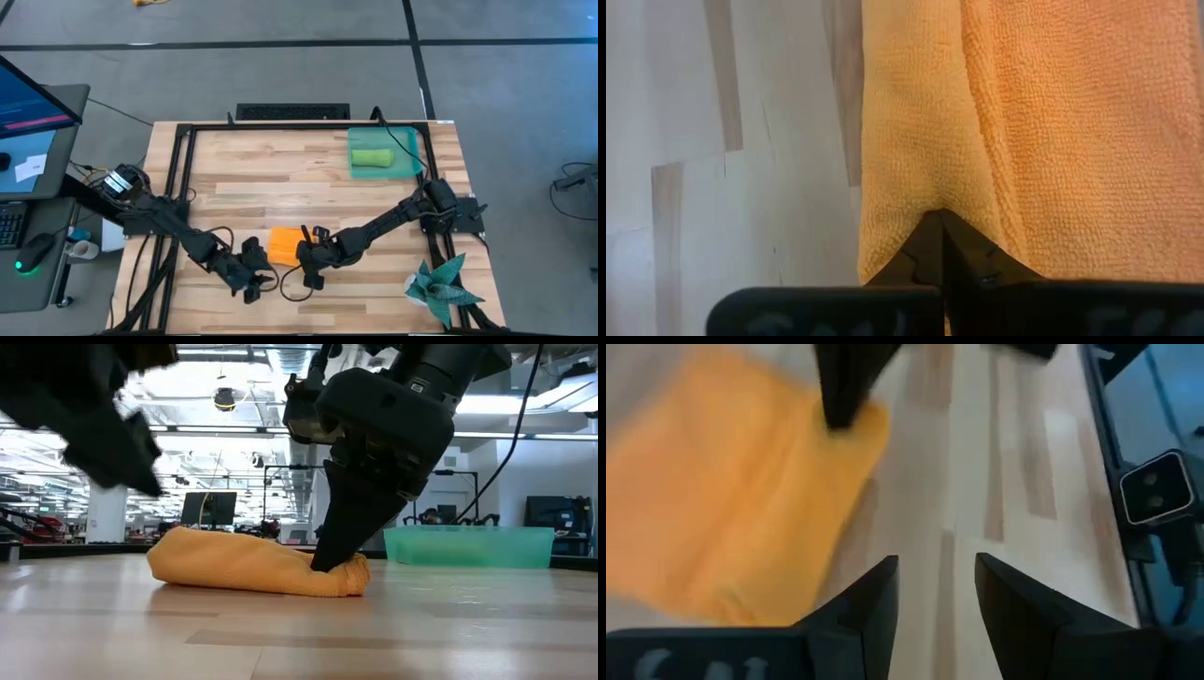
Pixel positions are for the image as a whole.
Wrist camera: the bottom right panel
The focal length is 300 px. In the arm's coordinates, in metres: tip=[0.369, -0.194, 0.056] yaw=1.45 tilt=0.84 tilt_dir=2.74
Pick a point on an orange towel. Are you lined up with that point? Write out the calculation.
Orange towel: pixel (728, 502)
Going straight down, the gripper lands at: (890, 600)
Gap right in the picture ~ -0.093 m
Gap up in the picture ~ 0.047 m
Picture right, in the arm's axes = (cos(yaw), sin(yaw)) = (cos(1.45), sin(1.45)) = (0.121, 0.993)
Picture up, in the arm's axes = (-sin(yaw), cos(yaw)) = (-0.993, 0.121)
Move = gap right * picture right + gap up * picture up = -0.093 * (0.121, 0.993) + 0.047 * (-0.993, 0.121) = (-0.058, -0.087) m
Goal = tip + move = (0.369, -0.194) + (-0.058, -0.087) = (0.311, -0.281) m
Length of the move = sqrt((-0.058)**2 + (-0.087)**2) = 0.105 m
Lined up (within 0.02 m)? 0.105 >= 0.02, so no
